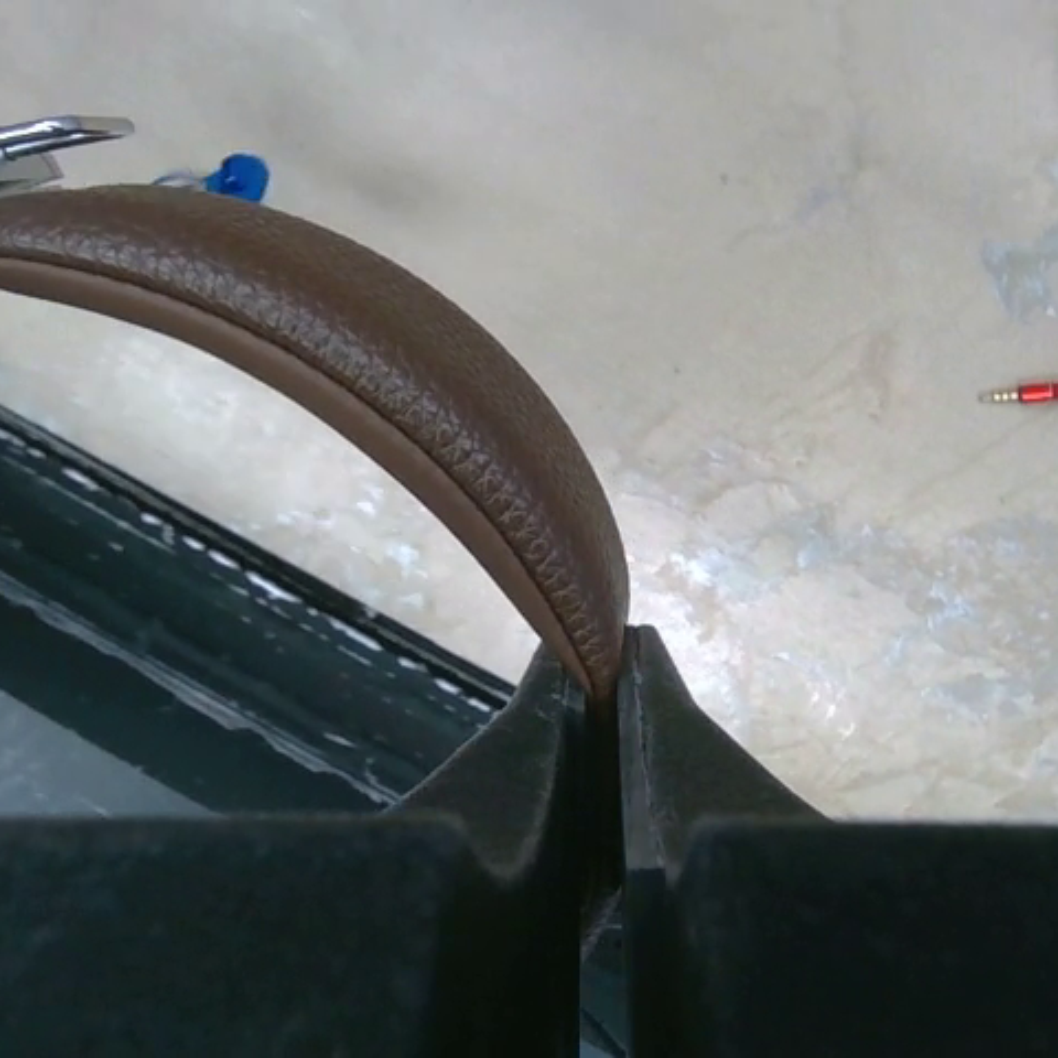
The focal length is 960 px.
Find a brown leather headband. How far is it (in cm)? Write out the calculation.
Position in the image: (201, 265)
Endpoints: (53, 192), (624, 567)
Size in the image = √((624 − 53)² + (567 − 192)²) = 683 px
Physical size ≈ 7.7 cm
Depth = focal length × physical size ÷ size in the image = 960 × 7.7 ÷ 683 = 10.8 cm
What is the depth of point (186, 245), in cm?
10.2
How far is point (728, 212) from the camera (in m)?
0.370
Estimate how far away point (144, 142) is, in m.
0.381
